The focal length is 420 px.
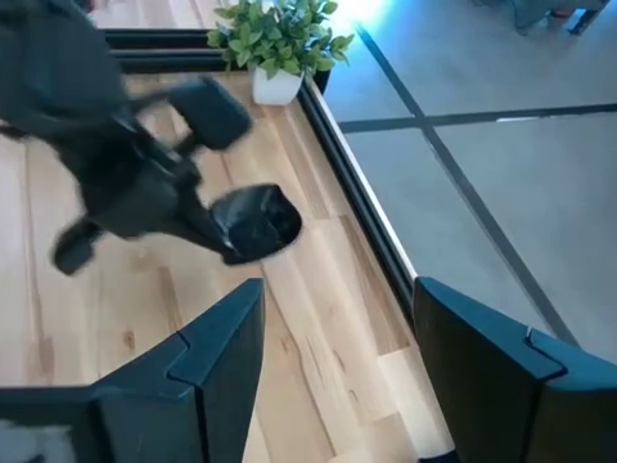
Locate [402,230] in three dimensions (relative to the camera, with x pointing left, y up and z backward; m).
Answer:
(-0.375, 0.003, -1.663)

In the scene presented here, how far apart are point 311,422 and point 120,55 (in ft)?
1.678

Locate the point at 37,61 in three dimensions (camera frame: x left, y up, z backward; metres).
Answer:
(0.131, 0.083, -0.201)

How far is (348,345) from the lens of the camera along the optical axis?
1.406ft

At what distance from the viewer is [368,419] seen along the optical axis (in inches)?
15.45

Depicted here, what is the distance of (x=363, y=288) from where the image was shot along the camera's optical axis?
0.469 metres

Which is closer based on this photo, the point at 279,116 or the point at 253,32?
the point at 253,32

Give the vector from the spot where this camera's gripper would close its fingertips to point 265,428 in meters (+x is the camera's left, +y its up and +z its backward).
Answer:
(0.048, -0.155, -0.258)

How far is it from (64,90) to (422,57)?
252.7 cm

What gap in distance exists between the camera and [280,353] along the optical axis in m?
0.408

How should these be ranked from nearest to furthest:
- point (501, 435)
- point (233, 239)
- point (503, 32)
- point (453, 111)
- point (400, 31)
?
point (501, 435) < point (233, 239) < point (453, 111) < point (400, 31) < point (503, 32)

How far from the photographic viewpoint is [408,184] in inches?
71.26

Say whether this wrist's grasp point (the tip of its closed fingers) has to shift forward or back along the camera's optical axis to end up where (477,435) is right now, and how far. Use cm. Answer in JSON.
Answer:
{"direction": "back", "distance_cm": 3.3}

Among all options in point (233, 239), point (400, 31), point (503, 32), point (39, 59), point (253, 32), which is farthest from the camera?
point (503, 32)

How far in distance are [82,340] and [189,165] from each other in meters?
0.189

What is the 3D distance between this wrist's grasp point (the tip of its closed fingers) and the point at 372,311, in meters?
0.358

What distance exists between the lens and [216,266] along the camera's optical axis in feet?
1.445

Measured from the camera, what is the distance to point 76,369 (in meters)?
0.357

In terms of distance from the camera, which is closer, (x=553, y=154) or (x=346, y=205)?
(x=346, y=205)

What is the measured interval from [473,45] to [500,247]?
1566mm

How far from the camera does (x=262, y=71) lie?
1.747 feet

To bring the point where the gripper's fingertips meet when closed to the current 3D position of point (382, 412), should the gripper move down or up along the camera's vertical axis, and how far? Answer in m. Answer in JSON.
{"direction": "down", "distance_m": 0.155}

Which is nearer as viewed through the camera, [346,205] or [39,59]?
[39,59]

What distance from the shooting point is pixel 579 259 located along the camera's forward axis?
1.808 meters

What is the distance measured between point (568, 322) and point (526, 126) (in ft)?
3.787

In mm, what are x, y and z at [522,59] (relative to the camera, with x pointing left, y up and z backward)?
(-1392, 1116, -2685)

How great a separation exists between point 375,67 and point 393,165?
70.4 cm
